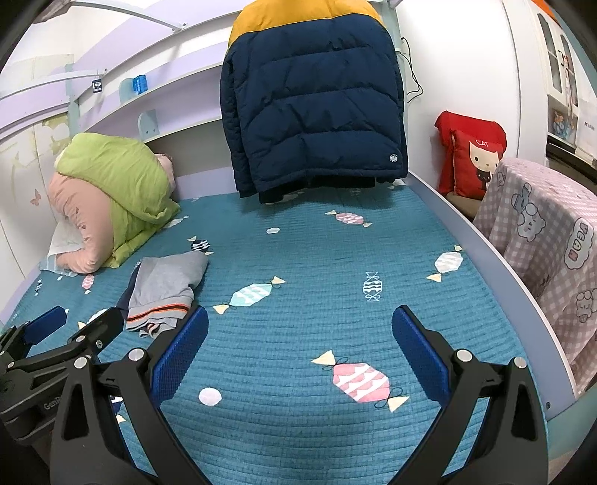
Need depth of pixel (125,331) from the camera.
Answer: I'd say 0.431 m.
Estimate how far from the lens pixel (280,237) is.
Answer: About 0.712 m from the camera.
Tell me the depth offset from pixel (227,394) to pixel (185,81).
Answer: It's 0.482 m deeper.
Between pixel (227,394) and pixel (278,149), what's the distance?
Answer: Best guess: 0.690 m.
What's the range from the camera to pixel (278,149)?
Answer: I'd estimate 0.712 m.
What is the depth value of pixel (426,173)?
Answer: I'd estimate 1.086 m.
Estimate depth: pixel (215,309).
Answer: 0.486 m.
